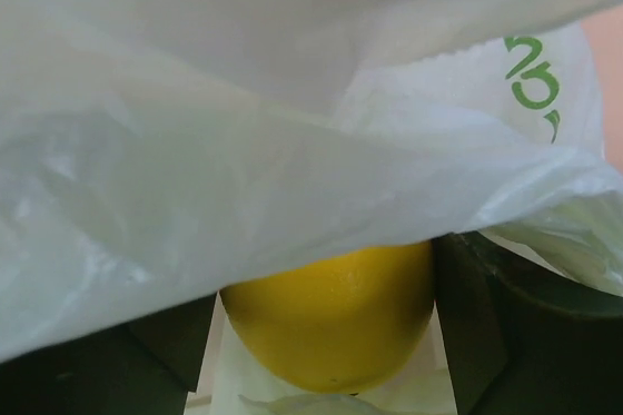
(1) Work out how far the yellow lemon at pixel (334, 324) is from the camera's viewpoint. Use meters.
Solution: 0.109 m
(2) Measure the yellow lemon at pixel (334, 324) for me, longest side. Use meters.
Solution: 0.053 m
